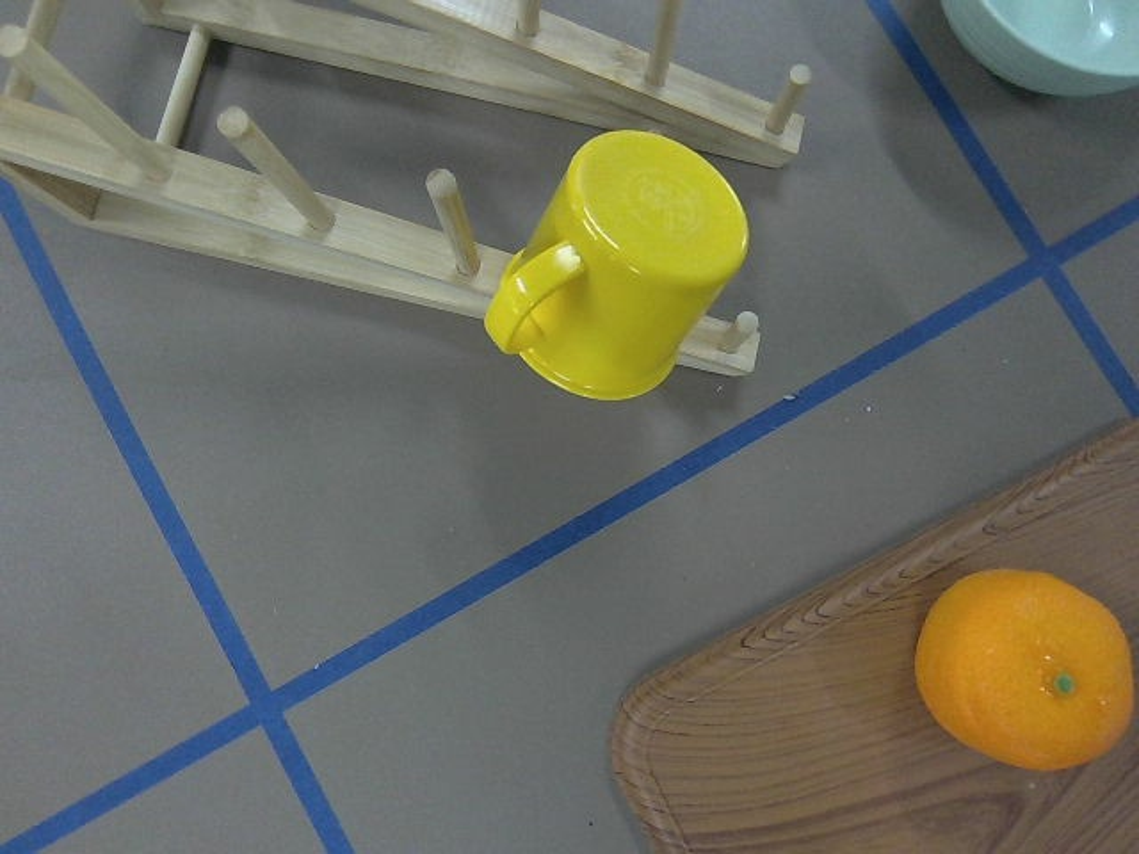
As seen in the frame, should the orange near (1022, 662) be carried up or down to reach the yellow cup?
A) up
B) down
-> A
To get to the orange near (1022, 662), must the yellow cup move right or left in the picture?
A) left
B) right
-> B
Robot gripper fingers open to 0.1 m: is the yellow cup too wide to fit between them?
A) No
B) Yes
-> A
